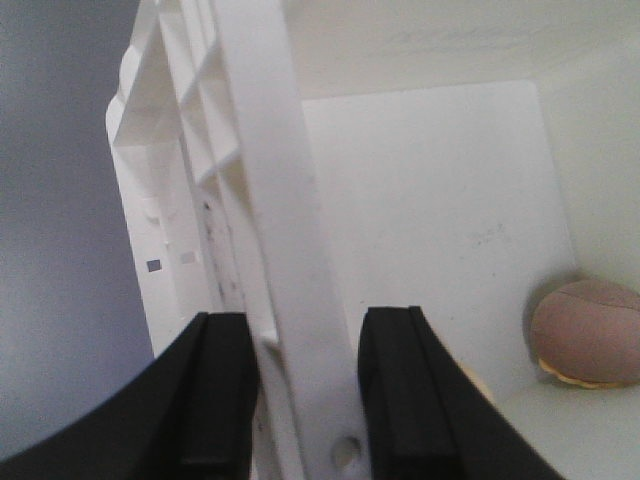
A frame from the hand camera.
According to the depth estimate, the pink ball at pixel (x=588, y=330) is 0.36 m from the camera.
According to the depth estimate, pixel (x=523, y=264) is 0.43 m from the camera.
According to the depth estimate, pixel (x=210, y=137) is 0.13 m from the camera.
